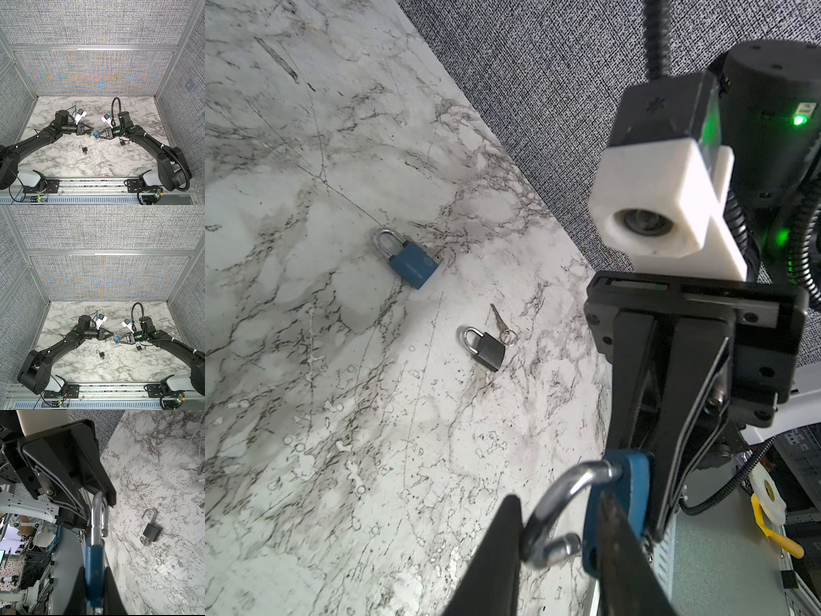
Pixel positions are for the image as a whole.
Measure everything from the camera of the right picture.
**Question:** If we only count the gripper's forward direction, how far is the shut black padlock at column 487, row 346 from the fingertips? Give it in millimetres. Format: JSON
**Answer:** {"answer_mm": 249}

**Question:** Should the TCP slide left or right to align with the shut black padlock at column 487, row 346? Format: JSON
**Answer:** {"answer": "left"}

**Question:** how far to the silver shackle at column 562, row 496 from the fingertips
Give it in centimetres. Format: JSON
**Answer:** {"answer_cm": 1.0}

